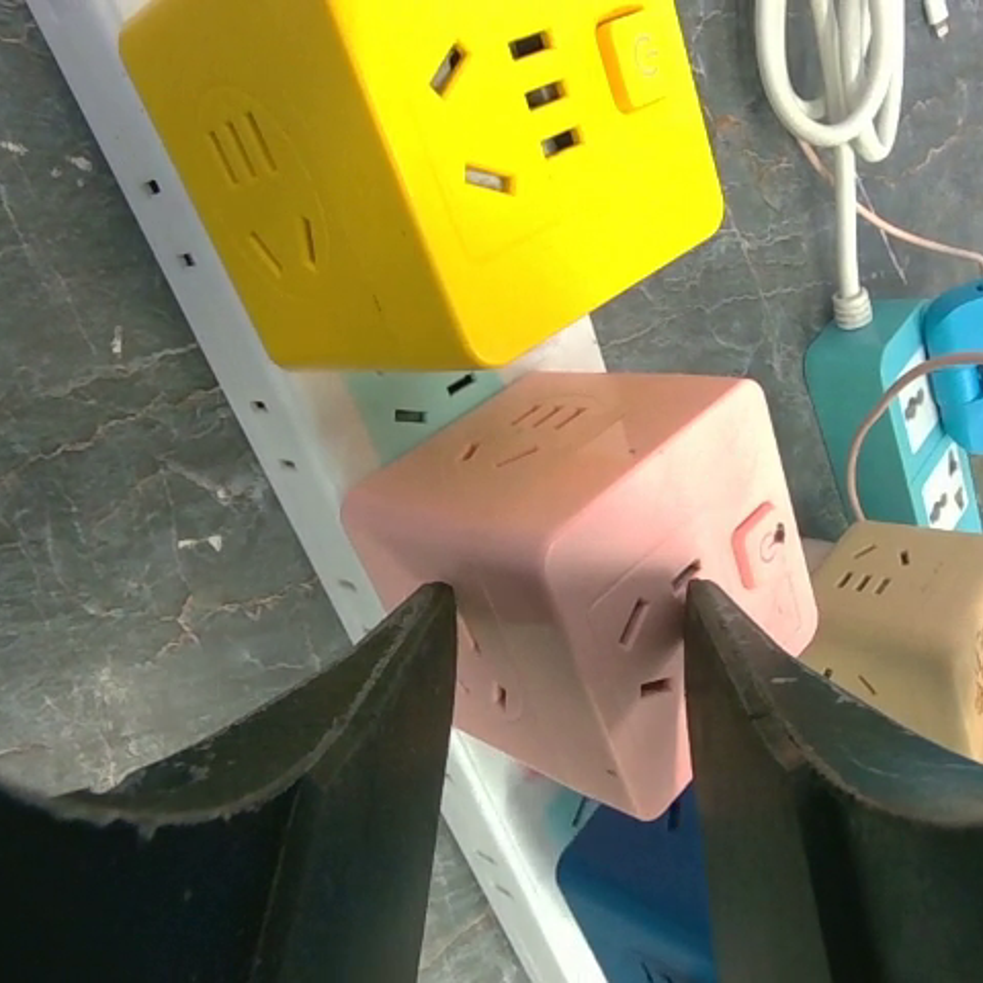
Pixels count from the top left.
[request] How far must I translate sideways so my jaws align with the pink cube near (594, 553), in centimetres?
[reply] right: 0.5 centimeters
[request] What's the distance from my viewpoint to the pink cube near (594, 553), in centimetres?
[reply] 13.4 centimeters
